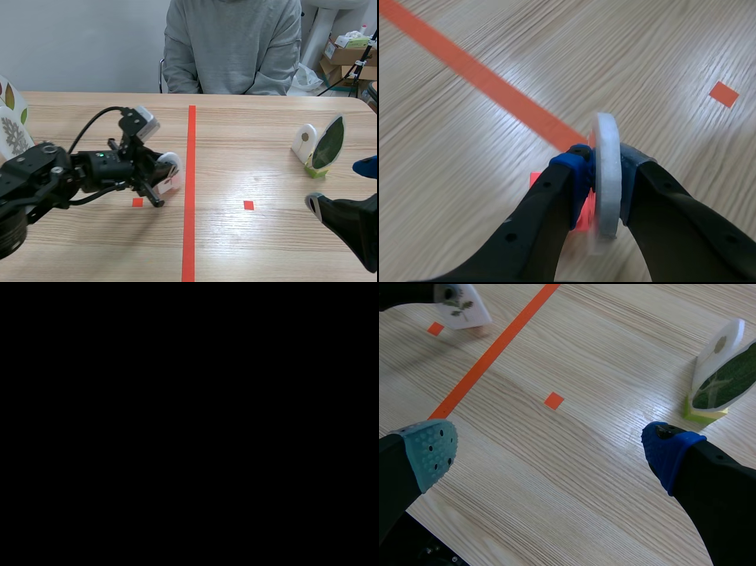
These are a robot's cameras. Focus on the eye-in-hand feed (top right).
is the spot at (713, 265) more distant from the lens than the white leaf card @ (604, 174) no
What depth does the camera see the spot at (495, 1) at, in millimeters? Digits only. 263
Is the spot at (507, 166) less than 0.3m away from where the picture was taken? yes
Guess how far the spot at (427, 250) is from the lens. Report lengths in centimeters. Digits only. 17.1
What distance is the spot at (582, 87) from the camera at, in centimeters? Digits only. 22.4
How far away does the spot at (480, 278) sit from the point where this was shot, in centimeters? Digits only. 6.7
